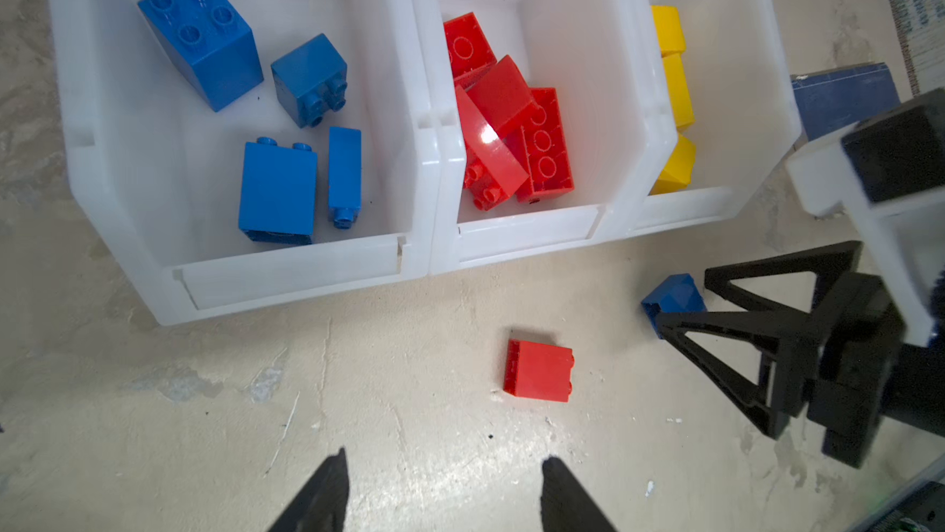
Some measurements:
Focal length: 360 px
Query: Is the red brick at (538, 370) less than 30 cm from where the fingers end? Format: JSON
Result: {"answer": true}
